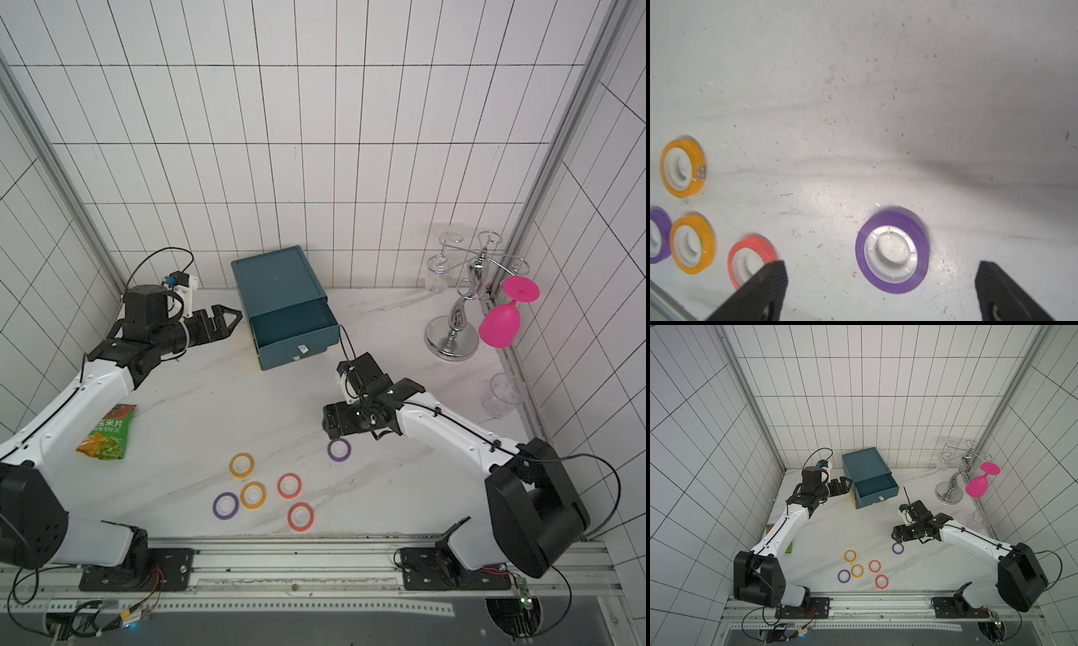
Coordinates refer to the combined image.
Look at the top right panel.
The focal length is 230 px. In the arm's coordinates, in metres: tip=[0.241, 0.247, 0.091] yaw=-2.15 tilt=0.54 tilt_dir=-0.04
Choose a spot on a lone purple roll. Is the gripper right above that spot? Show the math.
Lone purple roll: pixel (892, 251)
Where the gripper would land: (914, 216)
Offset right in the picture ≈ -0.017 m
Offset up in the picture ≈ -0.027 m
Picture right, in the arm's axes = (cos(yaw), sin(yaw)) = (cos(-2.15), sin(-2.15)) = (-0.547, -0.837)
Picture up, in the arm's axes = (-sin(yaw), cos(yaw)) = (0.837, -0.547)
Move = offset right × picture right + offset up × picture up = -0.017 × (-0.547, -0.837) + (-0.027) × (0.837, -0.547) = (-0.013, 0.029) m
Target = tip + move = (0.241, 0.247) + (-0.013, 0.029) = (0.228, 0.276) m
Length of the move = √((-0.013)² + 0.029²) = 0.032 m
Lined up (within 0.02 m)? 0.032 ≥ 0.02, so no
